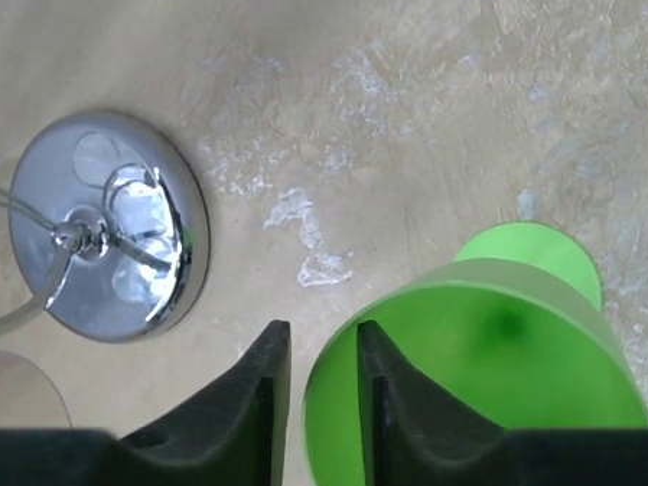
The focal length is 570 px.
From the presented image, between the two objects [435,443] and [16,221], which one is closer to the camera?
[435,443]

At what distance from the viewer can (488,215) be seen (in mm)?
280

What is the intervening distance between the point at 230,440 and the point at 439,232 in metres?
0.23

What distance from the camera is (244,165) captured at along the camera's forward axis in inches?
12.86

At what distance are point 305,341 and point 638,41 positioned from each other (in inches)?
8.74

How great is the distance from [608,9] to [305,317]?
21.3 centimetres

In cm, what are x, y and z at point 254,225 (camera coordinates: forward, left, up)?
(33.0, 4.0, 1.0)

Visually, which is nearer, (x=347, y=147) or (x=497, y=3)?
(x=497, y=3)

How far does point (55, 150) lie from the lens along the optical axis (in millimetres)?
347

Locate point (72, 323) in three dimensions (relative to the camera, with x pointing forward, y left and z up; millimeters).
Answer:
(370, 165, -53)

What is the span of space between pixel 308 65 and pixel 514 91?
106 mm

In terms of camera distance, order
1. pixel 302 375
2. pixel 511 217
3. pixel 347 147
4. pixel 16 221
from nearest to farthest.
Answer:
pixel 511 217
pixel 347 147
pixel 302 375
pixel 16 221

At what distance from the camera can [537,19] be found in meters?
0.26

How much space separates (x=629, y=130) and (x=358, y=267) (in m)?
0.14

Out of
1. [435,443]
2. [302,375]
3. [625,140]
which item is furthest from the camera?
[302,375]

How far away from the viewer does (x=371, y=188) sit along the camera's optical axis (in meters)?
0.30

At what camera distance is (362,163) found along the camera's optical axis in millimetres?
300

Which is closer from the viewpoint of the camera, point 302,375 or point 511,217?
point 511,217

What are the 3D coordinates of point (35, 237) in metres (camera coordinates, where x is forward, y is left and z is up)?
(0.367, 0.187, 0.004)

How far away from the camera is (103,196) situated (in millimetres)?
339

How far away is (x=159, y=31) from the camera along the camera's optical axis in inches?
13.13

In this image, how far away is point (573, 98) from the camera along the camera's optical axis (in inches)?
10.18

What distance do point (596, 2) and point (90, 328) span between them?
33.5 centimetres
